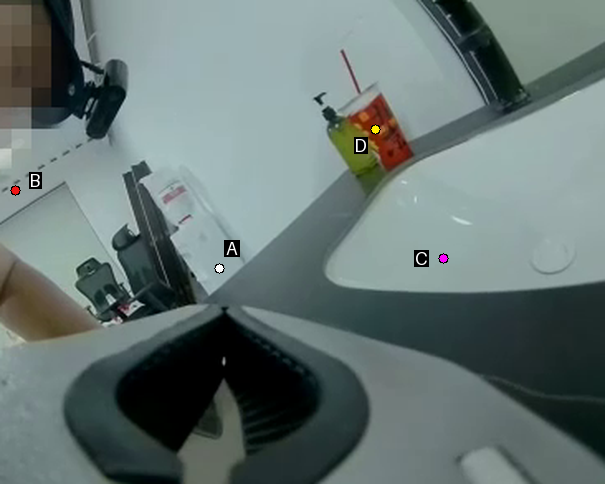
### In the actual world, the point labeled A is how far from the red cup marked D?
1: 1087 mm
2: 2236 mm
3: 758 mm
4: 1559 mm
4

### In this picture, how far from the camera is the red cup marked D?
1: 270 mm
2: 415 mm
2

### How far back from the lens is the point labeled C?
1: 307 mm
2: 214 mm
2

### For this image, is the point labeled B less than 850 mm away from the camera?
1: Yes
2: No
2

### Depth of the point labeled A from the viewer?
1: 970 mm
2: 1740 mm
2

